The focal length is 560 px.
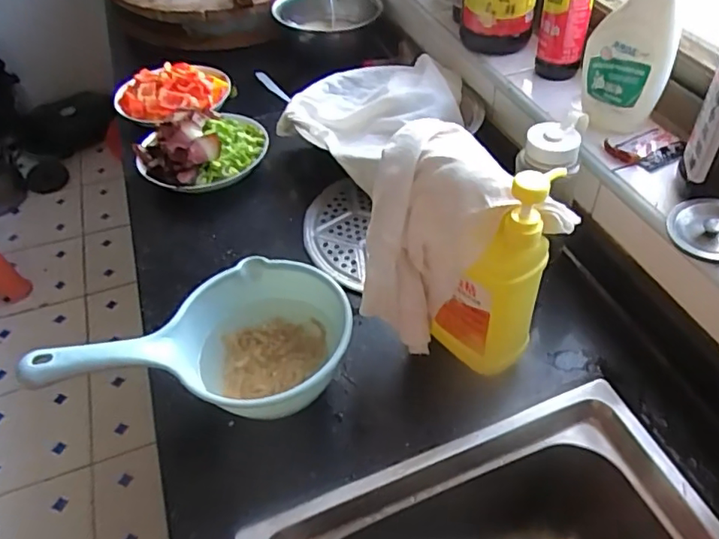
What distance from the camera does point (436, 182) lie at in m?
0.500

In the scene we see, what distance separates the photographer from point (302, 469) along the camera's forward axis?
552mm

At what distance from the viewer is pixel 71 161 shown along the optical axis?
2416 millimetres

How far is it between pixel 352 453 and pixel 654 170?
18.45 inches

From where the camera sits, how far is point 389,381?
24.45 inches

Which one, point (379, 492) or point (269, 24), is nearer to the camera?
point (379, 492)

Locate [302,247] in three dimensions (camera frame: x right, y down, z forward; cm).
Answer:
(-7.6, -3.0, 77.4)

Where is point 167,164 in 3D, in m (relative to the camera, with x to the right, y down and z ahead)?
(-0.273, -0.151, 0.829)

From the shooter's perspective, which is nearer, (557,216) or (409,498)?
(557,216)

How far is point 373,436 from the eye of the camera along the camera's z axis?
56.6cm

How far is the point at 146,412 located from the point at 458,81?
118.8 cm

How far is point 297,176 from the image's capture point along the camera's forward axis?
0.913 meters

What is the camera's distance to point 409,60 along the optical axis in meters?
1.002

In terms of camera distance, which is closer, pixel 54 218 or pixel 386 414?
pixel 386 414

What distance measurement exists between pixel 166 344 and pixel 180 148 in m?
0.382

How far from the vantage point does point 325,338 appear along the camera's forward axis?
61.6cm

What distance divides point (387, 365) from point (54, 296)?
1609 mm

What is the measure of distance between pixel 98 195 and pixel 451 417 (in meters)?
2.050

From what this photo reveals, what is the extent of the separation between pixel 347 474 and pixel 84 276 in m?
1.685

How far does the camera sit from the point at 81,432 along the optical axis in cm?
153.9

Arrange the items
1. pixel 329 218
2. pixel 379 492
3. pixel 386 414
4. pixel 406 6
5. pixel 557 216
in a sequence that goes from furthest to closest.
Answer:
pixel 406 6 > pixel 329 218 > pixel 386 414 > pixel 379 492 > pixel 557 216

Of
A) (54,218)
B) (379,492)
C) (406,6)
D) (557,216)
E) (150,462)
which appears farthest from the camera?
(54,218)

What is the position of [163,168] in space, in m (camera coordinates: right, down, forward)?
(-0.281, -0.146, 0.833)
